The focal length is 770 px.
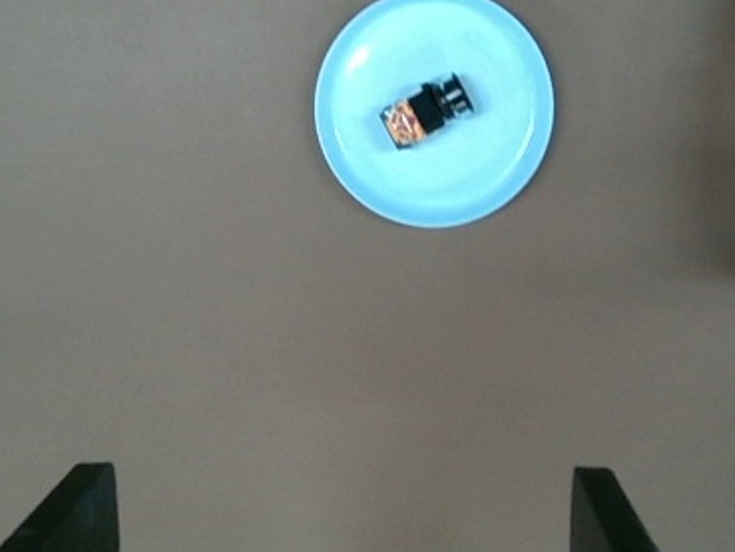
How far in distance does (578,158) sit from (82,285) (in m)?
0.44

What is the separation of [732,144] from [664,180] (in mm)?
59

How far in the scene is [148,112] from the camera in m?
0.64

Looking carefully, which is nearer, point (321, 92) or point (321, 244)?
point (321, 92)

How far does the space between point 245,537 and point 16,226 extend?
1.133 feet

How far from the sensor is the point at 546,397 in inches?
26.13

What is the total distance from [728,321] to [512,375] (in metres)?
0.18

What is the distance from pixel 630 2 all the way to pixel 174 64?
36.6cm

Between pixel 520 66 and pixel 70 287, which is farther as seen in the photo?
pixel 70 287

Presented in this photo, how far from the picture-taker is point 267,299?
0.67m

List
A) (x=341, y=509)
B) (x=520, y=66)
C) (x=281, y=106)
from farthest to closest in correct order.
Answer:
(x=341, y=509), (x=281, y=106), (x=520, y=66)

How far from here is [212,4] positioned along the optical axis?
23.94 inches

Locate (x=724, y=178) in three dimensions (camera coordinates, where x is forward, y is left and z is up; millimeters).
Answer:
(600, -284, 78)

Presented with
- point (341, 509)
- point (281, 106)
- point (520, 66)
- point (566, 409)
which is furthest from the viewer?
point (341, 509)

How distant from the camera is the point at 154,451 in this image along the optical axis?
71.6 cm

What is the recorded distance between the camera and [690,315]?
24.89 inches

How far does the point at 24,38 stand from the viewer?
2.071 ft

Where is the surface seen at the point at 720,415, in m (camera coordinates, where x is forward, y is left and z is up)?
(0.651, -0.299, -0.118)

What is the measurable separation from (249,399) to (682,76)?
1.477 ft

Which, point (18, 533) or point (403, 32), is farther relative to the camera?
point (403, 32)

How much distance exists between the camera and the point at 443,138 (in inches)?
23.91

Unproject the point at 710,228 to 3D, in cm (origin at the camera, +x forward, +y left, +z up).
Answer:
(61.2, -27.7, 3.9)

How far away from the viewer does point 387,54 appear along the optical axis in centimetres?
59.4
